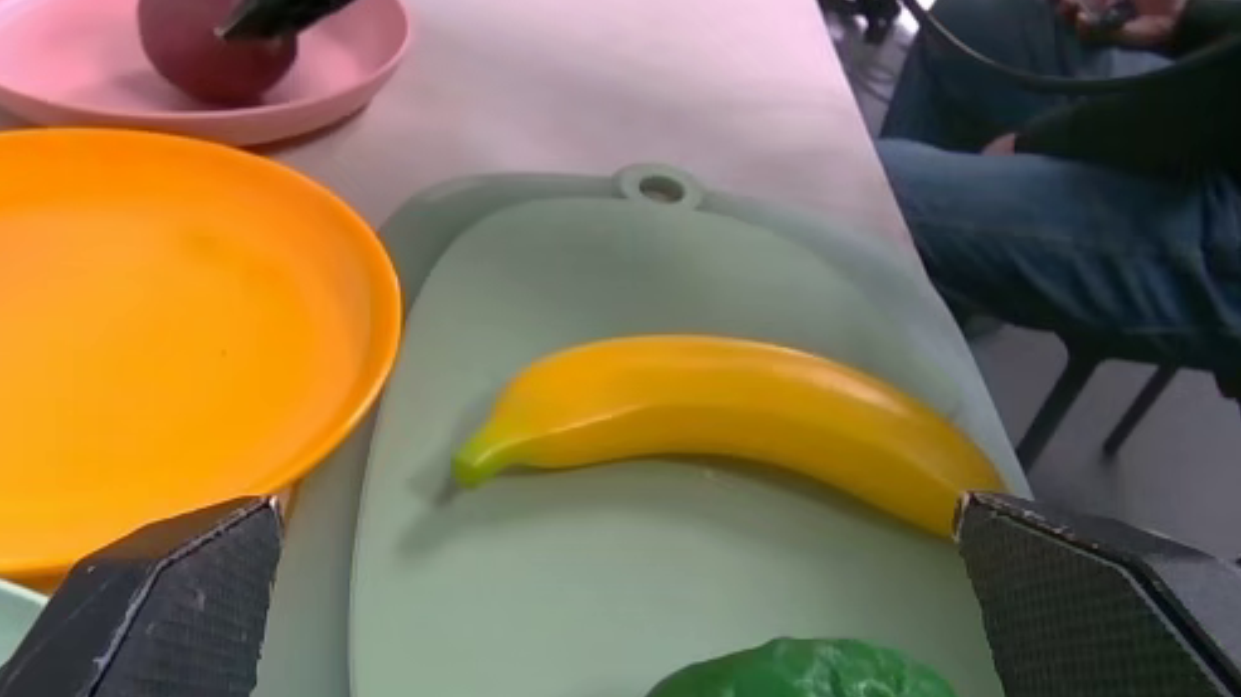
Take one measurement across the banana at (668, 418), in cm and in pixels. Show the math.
Real span ~ 13.7 cm
Endpoints: (496, 400), (984, 453)
Apparent span = sqrt((984 - 496)**2 + (453 - 400)**2) = 491 px
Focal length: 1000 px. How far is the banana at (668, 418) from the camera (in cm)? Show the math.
Distance = focal length * real span / apparent span = 1000 * 13.7 / 491 = 27.9 cm
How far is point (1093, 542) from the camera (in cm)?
8.0
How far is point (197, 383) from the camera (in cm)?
28.4
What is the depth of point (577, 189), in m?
0.396
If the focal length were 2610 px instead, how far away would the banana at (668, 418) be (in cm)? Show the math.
Distance = focal length * real span / apparent span = 2610 * 13.7 / 491 = 72.8 cm
